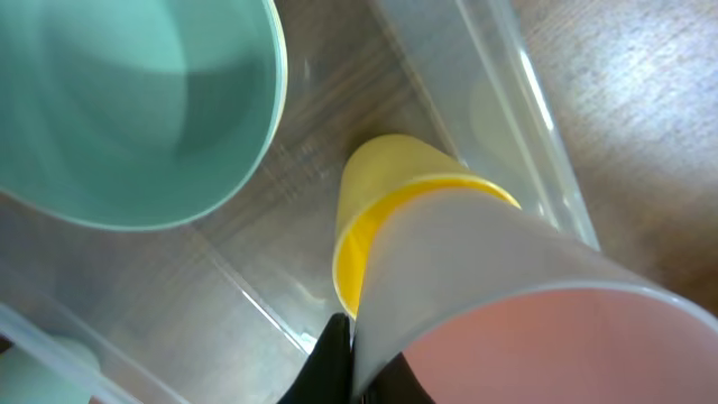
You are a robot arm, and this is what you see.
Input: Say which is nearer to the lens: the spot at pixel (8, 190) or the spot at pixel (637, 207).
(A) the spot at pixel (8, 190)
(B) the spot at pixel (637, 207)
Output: (A)
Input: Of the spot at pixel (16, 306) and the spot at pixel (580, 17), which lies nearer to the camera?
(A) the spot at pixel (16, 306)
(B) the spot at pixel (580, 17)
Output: (B)
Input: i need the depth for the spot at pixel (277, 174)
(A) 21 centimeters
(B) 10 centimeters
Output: (A)
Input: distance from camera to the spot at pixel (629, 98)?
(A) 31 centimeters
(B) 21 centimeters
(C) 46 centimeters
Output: (B)
